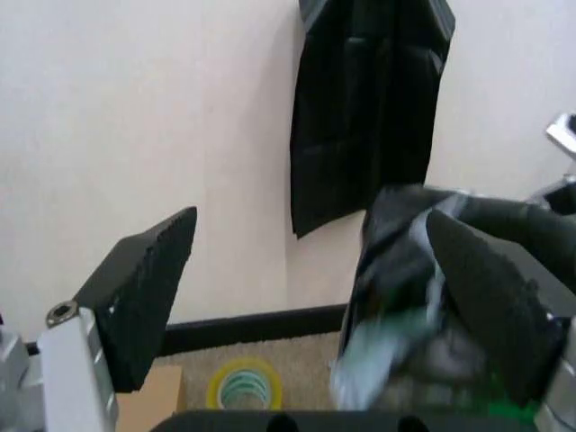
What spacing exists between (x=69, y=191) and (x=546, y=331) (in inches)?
22.26

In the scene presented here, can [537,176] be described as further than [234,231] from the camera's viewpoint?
Yes

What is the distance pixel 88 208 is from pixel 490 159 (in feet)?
2.568

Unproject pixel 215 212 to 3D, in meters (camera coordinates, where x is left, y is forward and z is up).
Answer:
(0.127, 0.524, 0.006)

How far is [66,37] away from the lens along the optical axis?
402mm

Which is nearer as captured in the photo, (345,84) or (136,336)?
(136,336)

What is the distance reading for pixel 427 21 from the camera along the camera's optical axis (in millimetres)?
426

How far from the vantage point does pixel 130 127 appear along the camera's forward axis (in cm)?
45.3

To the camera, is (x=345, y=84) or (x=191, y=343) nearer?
(x=345, y=84)

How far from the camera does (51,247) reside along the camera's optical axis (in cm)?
47.8

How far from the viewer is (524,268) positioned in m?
0.084

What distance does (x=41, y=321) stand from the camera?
51.0 centimetres

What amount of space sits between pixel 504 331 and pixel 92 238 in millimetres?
562

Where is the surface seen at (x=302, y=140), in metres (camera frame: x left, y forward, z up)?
(-0.026, 0.462, 0.090)

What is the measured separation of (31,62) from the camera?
402mm

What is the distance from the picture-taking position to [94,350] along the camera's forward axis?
0.069 m

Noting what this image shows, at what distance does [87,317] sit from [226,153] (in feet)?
1.453

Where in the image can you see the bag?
(406, 271)
